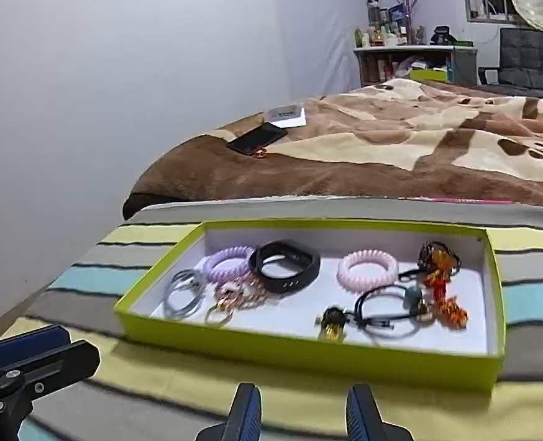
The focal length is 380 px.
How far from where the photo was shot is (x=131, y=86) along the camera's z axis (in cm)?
153.9

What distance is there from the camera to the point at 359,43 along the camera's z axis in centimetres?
248.4

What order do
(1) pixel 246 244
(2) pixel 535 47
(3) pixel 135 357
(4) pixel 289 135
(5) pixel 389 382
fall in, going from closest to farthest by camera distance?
(5) pixel 389 382 → (3) pixel 135 357 → (1) pixel 246 244 → (4) pixel 289 135 → (2) pixel 535 47

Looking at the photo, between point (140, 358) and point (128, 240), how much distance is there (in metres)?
0.24

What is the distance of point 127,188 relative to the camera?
5.344 feet

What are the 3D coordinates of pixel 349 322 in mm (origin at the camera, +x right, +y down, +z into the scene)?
(55, 71, 257)

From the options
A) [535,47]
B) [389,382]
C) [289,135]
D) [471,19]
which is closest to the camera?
[389,382]

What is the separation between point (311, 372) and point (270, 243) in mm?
151

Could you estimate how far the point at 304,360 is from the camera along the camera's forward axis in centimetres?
22.0

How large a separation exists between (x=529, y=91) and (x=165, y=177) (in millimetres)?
2021

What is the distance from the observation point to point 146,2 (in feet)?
4.83

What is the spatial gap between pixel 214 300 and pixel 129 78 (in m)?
1.51

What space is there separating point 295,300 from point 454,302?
12.2 cm

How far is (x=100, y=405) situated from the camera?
0.756 feet

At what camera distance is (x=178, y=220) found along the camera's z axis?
0.51m

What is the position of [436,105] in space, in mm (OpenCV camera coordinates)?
(533, -405, 1158)

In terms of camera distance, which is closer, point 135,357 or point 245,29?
point 135,357

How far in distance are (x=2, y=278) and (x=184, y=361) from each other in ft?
4.82

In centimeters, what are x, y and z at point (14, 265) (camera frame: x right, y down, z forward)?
(-106.3, 12.5, 131.6)

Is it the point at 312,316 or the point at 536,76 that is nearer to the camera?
the point at 312,316

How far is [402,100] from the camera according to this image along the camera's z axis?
1289 millimetres

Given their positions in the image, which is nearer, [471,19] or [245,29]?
[245,29]

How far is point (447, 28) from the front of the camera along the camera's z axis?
2170mm
